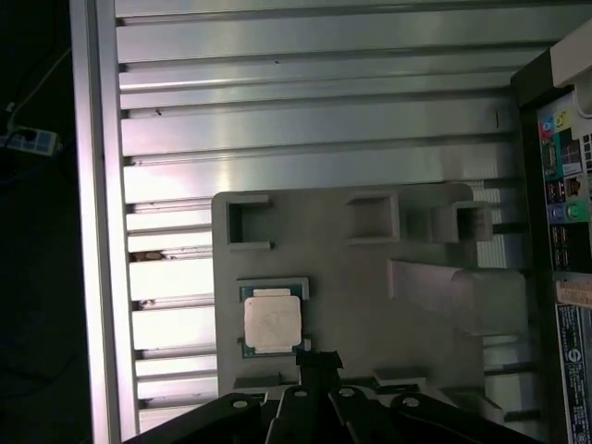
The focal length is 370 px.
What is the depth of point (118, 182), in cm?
30.1
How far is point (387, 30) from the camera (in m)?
0.32
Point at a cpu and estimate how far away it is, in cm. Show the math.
Location: (273, 323)
Opposite edges: (272, 288), (272, 353)
Apparent span = 353 - 288 = 65 px
Physical span ≈ 5.0 cm
Distance = focal length × physical span / apparent span = 370 × 5.0 / 65 = 28.5 cm
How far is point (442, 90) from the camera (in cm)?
31.5
